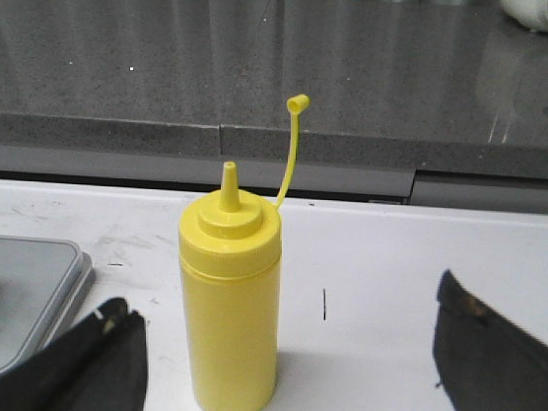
Which is further off, the point at [250, 96] or the point at [272, 64]?
the point at [272, 64]
In this picture, how far from the camera is the point at [292, 92]? Roughly is fine.
Its depth is about 61 cm.
Give the depth of the point at [151, 305] relative to the camera. Roughly is fine.
Its depth is about 44 cm.
Quick one: depth of the point at [394, 59]? Roughly is fine.
It's 72 cm away.
How far back from the lens is the point at [330, 396]? Roughly is fine.
I'd estimate 38 cm.
From where this photo was taken, how far away is the point at [319, 284]? Roughly is fine.
Depth: 47 cm.
